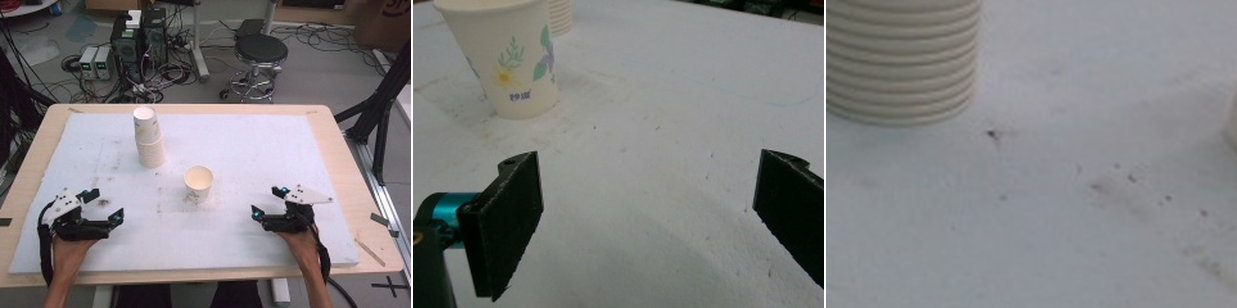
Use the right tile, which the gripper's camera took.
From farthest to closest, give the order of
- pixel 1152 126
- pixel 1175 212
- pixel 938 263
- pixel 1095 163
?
pixel 1152 126 > pixel 1095 163 > pixel 1175 212 > pixel 938 263

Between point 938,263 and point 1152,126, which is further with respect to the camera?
point 1152,126

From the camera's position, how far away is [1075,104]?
11.58 inches

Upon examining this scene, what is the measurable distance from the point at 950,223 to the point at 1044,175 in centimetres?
4.9

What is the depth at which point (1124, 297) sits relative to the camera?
18.6cm

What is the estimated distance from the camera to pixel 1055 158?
0.823ft

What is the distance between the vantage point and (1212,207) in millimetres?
237

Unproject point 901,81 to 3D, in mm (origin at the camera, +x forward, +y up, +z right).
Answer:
(244, 28, -50)

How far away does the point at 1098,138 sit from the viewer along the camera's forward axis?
0.887 feet

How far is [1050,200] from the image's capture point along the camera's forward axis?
22.4 centimetres

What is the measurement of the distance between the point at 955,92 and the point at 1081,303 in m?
0.117

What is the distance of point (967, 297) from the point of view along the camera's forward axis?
17.6cm

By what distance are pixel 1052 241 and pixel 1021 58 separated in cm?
15.1

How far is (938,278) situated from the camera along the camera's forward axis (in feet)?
0.594

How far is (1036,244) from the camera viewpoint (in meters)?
0.202

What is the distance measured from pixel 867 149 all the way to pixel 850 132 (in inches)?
0.52

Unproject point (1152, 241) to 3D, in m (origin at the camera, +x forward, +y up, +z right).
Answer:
(0.213, -0.030, 0.042)

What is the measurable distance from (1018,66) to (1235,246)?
0.500ft

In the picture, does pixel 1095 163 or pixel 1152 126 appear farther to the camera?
pixel 1152 126

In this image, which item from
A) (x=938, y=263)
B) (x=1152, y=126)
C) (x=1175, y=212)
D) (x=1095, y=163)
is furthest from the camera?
(x=1152, y=126)

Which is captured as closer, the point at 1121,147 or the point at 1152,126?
the point at 1121,147

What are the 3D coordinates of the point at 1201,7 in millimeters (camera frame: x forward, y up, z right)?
(465, 107, 124)

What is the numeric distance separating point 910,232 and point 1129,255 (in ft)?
0.237
